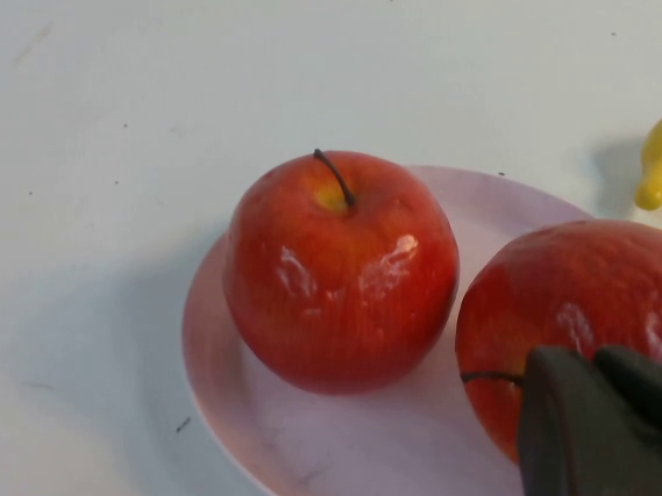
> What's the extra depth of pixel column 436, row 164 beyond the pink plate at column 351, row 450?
4.9 inches
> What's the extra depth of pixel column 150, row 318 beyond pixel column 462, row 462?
1.7 inches
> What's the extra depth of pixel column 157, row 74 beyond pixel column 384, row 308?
8.0 inches
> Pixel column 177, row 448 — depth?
9.2 inches
